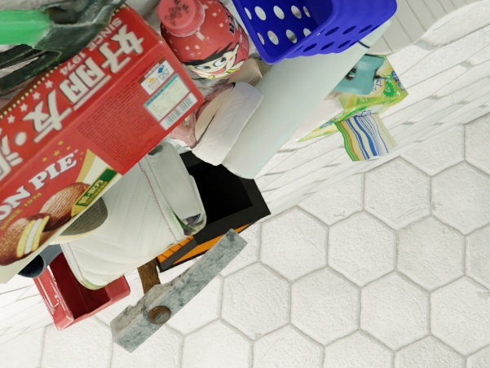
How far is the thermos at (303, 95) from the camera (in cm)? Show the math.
Opposite edges: (389, 19), (247, 178)
True size across the view ~ 22.6 cm
Apparent size = sqrt((389 - 247)**2 + (178 - 19)**2) = 213 px
Focal length ~ 750 px
Distance from the camera = focal length * true size / apparent size = 750 * 22.6 / 213 = 79.6 cm
